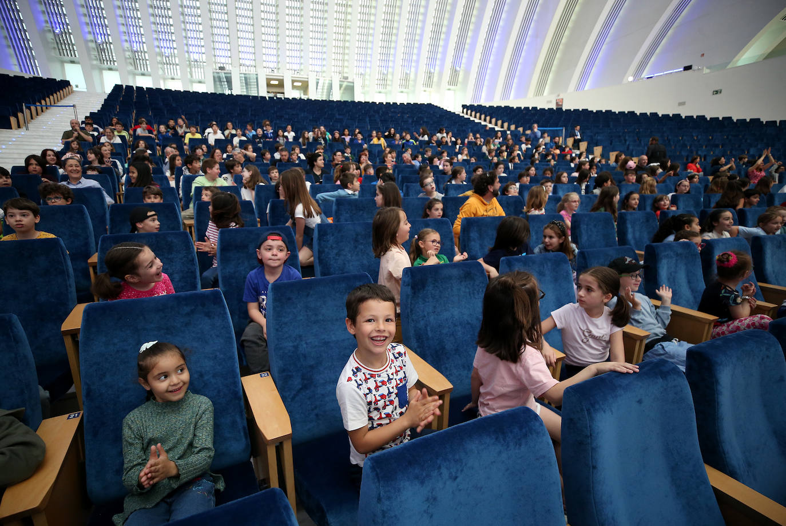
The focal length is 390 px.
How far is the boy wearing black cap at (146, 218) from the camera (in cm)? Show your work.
Endpoints: (129, 222), (159, 222)
True size ≈ 18.5 cm
Size in pixels = 159 - 129 = 30 px
Depth = focal length · true size / size in pixels = 390 · 18.5 / 30 = 240.5 cm
